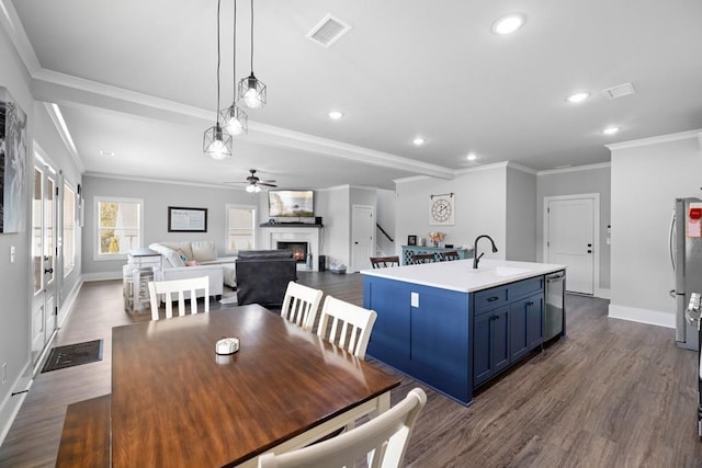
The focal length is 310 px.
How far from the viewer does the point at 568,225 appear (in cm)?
614

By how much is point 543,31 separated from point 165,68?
2769 mm

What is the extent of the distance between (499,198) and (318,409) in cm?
576

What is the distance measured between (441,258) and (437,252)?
1645 mm

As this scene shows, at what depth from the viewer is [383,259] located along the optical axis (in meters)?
3.99

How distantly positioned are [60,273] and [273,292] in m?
2.85

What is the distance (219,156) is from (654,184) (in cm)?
544

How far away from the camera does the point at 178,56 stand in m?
2.34

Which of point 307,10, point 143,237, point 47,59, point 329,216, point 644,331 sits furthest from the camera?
point 329,216

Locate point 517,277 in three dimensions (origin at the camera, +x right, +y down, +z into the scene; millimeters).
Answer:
(1434, 379, 2701)

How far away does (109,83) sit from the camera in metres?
2.76

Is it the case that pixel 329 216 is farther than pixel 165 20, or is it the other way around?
pixel 329 216

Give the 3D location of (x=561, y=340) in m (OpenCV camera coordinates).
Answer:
(2.41, 1.22, 3.59)

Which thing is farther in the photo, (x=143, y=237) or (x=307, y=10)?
(x=143, y=237)

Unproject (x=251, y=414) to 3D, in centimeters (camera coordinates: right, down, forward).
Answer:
(-30, 55, 96)

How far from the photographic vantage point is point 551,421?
2.11 meters

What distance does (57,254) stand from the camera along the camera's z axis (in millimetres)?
3980

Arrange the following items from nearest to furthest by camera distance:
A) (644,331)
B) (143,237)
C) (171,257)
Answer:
(644,331), (171,257), (143,237)

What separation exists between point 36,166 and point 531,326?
5.01 meters

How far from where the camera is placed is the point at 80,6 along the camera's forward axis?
71.8 inches

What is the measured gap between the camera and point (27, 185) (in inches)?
93.9

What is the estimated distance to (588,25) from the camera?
196cm
